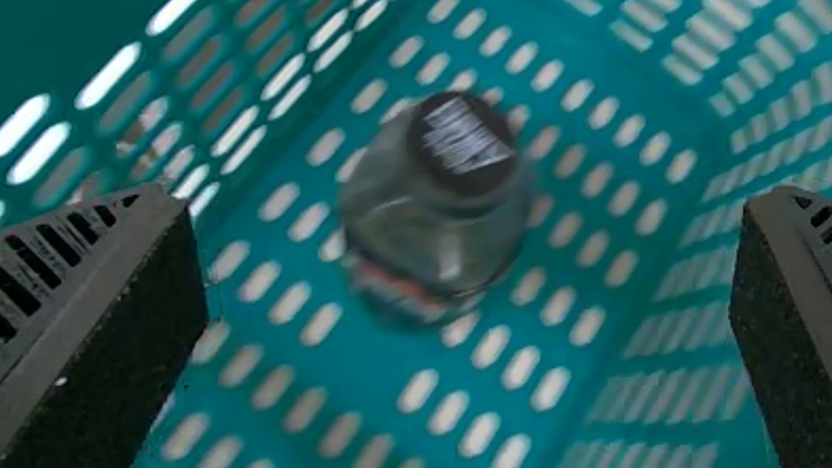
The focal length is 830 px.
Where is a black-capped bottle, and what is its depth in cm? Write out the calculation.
Pixel: (435, 223)
Endpoints: (363, 155), (511, 257)
Apparent span = √((511 - 363)² + (257 - 155)²) = 180 px
Real span ≈ 6.4 cm
Depth = focal length · real span / apparent span = 830 · 6.4 / 180 = 29.5 cm
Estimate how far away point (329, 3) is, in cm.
38.7
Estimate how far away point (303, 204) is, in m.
0.42
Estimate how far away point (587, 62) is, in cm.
48.3
